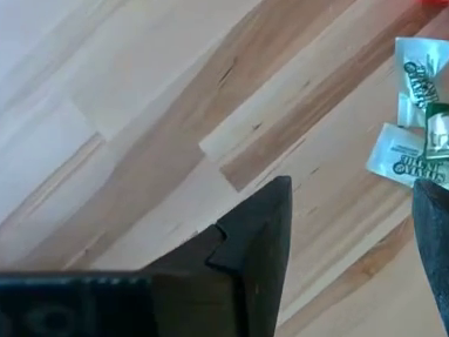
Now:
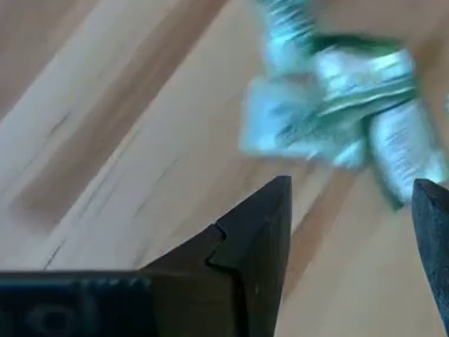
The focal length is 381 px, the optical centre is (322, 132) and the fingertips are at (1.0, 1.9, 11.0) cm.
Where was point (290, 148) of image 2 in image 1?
[400, 175]
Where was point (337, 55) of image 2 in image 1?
[448, 119]
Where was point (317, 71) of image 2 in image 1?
[430, 127]
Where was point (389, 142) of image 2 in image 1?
out of view
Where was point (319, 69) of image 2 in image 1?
[432, 127]
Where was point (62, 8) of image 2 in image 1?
[277, 53]
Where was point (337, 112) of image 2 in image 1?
[438, 159]
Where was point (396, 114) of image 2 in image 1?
out of view
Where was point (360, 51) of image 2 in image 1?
out of view
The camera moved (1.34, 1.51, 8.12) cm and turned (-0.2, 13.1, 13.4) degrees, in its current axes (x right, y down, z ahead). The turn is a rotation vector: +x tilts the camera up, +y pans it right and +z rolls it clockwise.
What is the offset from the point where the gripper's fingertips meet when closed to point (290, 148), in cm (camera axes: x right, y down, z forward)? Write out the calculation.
Match in image 1: (400, 175)
Lens distortion: small
Corrected for the turn = (400, 175) rotated by (0.2, -13.1, -13.4) degrees = (320, 164)
Shift in x = 320 - 290 = 30 px
Pixels from centre = 320 - 322 = -2 px
Depth = (focal length * move right - pixels from centre * move ahead) / shift = (381 * 1.34 - (-2) * 8.12) / 30 = (510.54 - (-16.24)) / 30 = 526.78 / 30 = 17.6 cm
Right of the camera = (x - centre x) * depth / focal length = (290 - 322) * 17.6 / 381 = -1.5 cm
Down from the camera = (y - centre y) * depth / focal length = (148 - 132) * 17.6 / 381 = 0.7 cm
From the fingertips = (right, down, depth) - fingertips = (-1.5, 0.7, 17.6) - (1.0, 1.9, 11.0) = (-2.5, -1.2, 6.6) cm
Between the fingers? no
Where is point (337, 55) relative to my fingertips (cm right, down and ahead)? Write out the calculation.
Match in image 1: (448, 119)
Lens distortion: small
Corrected for the turn = (448, 119) rotated by (0.2, -13.1, -13.4) degrees = (351, 101)
Shift in y = 101 - 55 = 46 px
Pixels from centre = 101 - 132 = -31 px
Depth = (focal length * move down - pixels from centre * move ahead) / shift = (381 * 1.51 - (-31) * 8.12) / 46 = (575.31 - (-251.72)) / 46 = 827.03 / 46 = 18.0 cm
Right of the camera = (x - centre x) * depth / focal length = (337 - 322) * 18.0 / 381 = 0.7 cm
Down from the camera = (y - centre y) * depth / focal length = (55 - 132) * 18.0 / 381 = -3.6 cm
From the fingertips = (right, down, depth) - fingertips = (0.7, -3.6, 18.0) - (1.0, 1.9, 11.0) = (-0.3, -5.5, 7.0) cm
Between the fingers? no
